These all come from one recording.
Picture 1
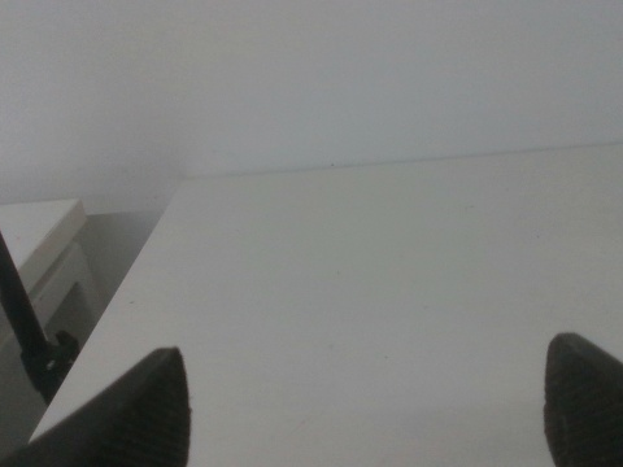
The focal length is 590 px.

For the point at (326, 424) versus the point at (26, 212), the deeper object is the point at (26, 212).
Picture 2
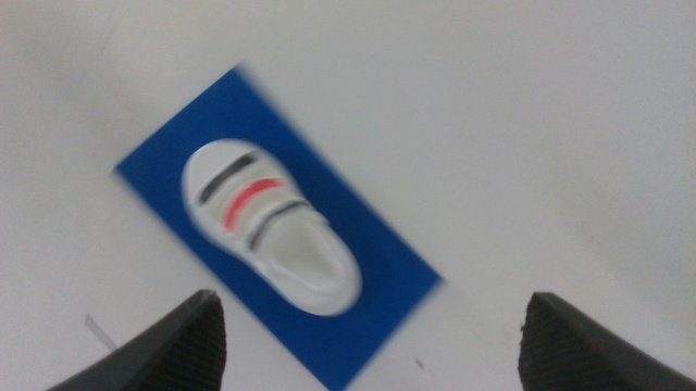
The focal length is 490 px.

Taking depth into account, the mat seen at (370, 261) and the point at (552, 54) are 19.4 cm apart.
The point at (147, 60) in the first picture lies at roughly 60.6 cm from the camera.
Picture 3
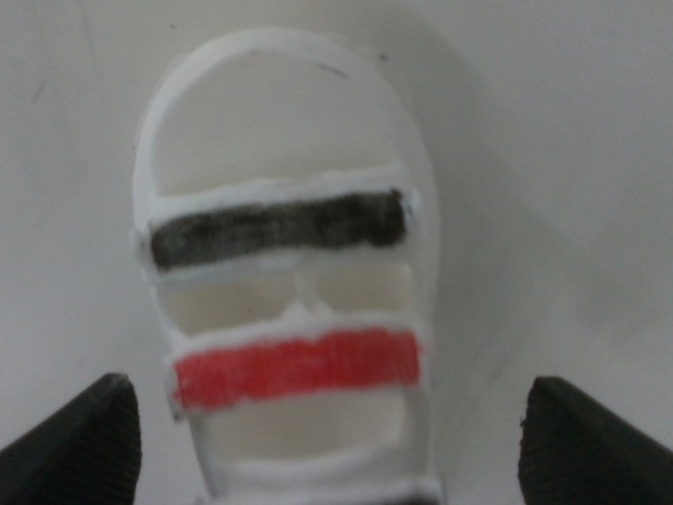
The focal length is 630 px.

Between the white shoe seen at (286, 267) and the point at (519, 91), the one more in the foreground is the white shoe seen at (286, 267).
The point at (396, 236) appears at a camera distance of 8.9 cm.
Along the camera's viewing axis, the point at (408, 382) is 9.0 cm out.
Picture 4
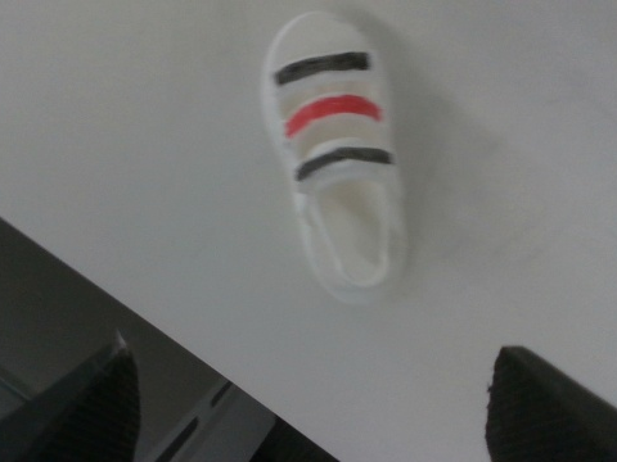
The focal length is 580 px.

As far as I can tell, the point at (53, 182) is 27.6 cm from the camera.
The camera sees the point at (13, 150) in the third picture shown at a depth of 12.0 cm.
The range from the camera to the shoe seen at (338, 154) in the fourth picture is 23.5 cm.
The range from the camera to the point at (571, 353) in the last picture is 29.6 cm.
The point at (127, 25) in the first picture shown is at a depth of 59.0 cm.
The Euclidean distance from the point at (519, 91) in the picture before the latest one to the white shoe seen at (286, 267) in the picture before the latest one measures 6.7 cm.
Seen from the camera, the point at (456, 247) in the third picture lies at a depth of 13.8 cm.
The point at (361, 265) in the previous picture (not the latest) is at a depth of 9.1 cm.
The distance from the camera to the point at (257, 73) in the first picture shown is 60.3 cm.
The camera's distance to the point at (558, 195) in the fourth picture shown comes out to 28.6 cm.
